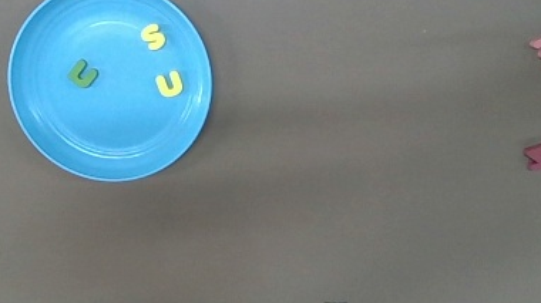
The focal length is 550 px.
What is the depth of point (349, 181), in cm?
57.6
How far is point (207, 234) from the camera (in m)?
0.591
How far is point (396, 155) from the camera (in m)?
0.569
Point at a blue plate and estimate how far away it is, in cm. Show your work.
Position in the image: (57, 130)
Edge pixels: (7, 81), (212, 81)
Apparent span = 212 − 7 = 205 px
Physical span ≈ 19.9 cm
Depth = focal length × physical span ÷ apparent span = 550 × 19.9 ÷ 205 = 53.4 cm
